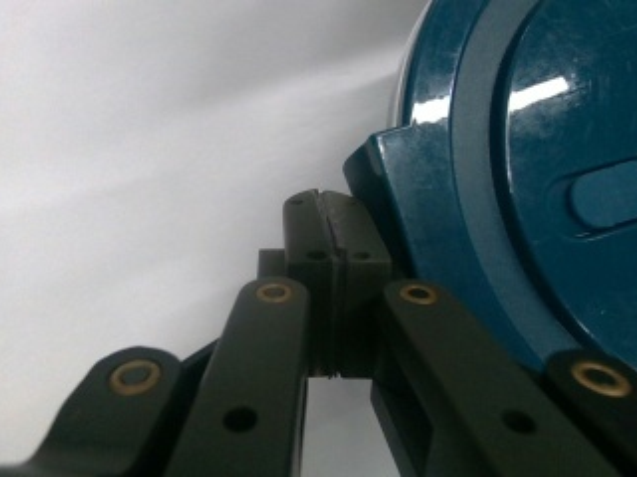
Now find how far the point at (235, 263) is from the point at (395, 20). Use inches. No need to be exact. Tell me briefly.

About 4 inches apart.

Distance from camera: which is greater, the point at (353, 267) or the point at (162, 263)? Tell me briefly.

The farther one is the point at (162, 263).

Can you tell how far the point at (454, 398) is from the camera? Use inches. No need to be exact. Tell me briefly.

Roughly 2 inches from the viewpoint.

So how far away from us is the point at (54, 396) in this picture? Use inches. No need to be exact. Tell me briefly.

Estimated at 5 inches.

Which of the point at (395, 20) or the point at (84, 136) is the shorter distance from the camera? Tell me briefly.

Going with the point at (84, 136).

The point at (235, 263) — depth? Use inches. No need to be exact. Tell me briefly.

6 inches, roughly.

